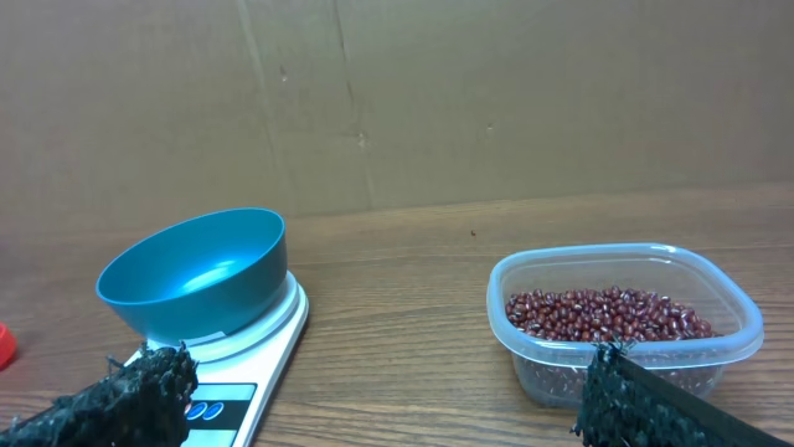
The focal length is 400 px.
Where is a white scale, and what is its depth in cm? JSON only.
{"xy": [243, 358], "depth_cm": 34.5}
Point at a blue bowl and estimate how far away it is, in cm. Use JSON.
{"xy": [169, 273], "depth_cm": 42.1}
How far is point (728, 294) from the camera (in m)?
0.260
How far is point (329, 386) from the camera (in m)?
0.335
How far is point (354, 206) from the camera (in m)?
0.659
